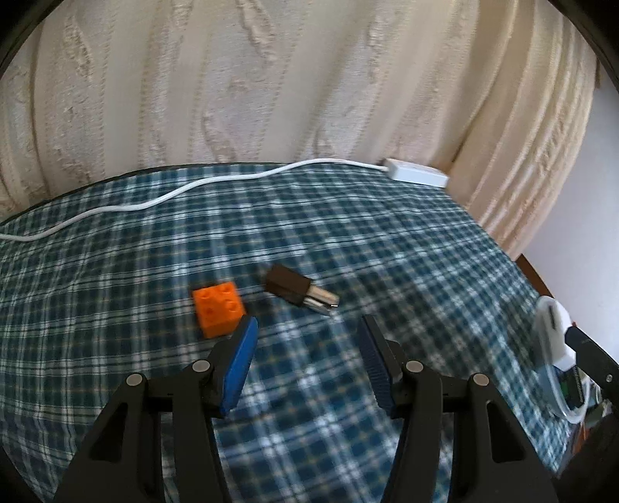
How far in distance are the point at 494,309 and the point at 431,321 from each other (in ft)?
0.405

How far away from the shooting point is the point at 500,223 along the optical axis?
0.737 metres

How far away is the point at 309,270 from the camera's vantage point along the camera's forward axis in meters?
0.218

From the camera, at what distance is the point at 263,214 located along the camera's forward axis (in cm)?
26.1

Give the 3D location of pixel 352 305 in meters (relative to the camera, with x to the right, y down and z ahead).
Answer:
(0.040, 0.042, 0.199)

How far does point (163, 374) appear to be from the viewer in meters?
0.125

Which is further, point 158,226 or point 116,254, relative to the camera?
point 158,226

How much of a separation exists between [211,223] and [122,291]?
116mm

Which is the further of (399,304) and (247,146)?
(247,146)

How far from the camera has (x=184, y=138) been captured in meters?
0.262

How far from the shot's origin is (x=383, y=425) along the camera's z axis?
129mm

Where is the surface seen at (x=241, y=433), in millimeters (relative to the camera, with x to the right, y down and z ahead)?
(-39, 108, 112)

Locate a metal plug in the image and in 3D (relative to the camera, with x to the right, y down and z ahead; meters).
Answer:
(299, 293), at (-0.004, 0.027, 0.177)

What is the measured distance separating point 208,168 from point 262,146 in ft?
0.283

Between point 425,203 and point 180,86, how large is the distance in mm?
422

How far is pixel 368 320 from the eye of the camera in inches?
4.19

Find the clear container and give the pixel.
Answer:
[557,367]

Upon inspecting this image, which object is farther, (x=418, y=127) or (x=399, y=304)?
(x=418, y=127)

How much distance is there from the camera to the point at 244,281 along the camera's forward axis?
19.5cm

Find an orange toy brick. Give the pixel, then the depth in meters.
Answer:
(218, 309), 0.150 meters
